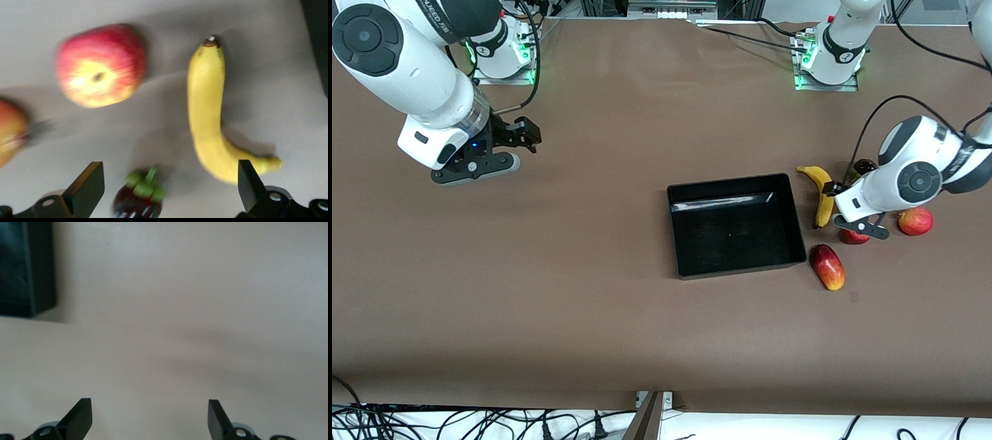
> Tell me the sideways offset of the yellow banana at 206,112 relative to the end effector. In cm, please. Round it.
Something like 3 cm right.
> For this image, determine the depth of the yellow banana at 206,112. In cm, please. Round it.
Its depth is about 22 cm.
